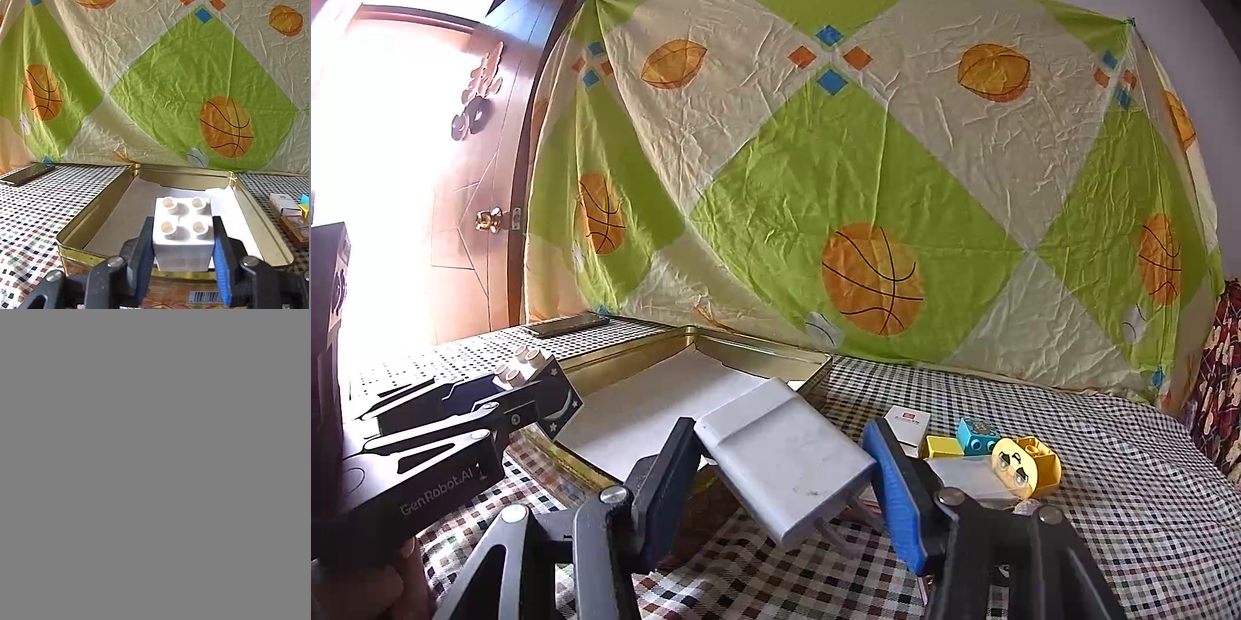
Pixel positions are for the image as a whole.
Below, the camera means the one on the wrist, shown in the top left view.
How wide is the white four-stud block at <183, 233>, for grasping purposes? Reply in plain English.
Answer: For the white four-stud block at <183, 233>, the width is 1.2 inches.
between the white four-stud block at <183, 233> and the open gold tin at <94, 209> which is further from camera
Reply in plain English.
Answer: Measured from the camera, the farther of the white four-stud block at <183, 233> and the open gold tin at <94, 209> is the open gold tin.
